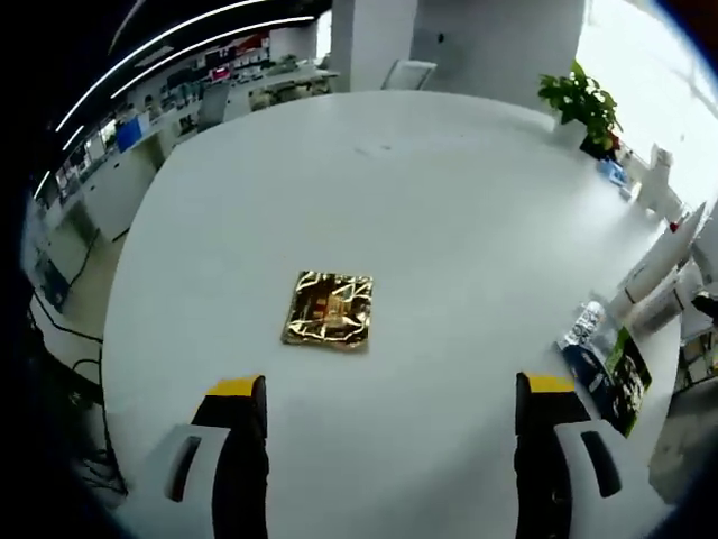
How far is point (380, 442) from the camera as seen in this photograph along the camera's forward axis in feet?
0.394

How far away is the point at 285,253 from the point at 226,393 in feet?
0.492

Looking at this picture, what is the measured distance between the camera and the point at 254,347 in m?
0.151

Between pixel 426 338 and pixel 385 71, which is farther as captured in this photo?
pixel 385 71

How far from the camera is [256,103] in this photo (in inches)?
104.80

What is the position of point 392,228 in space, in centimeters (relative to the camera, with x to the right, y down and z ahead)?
(0.9, -4.6, 23.0)

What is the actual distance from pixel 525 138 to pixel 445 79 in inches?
99.05

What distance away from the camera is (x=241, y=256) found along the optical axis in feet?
0.658

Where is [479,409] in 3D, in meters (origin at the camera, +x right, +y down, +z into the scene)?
(0.066, 0.091, 0.133)

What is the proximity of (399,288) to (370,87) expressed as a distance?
261.4cm

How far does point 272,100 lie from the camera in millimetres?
2729

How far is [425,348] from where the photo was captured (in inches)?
6.29

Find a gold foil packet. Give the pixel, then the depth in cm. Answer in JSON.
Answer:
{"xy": [328, 311], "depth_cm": 17.2}

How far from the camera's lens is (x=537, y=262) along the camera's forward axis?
216mm

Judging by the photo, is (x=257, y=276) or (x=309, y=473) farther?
(x=257, y=276)

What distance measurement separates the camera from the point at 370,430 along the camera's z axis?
0.410 ft

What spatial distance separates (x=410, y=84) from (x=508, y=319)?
1.210 m

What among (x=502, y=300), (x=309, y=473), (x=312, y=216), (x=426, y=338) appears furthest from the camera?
(x=312, y=216)
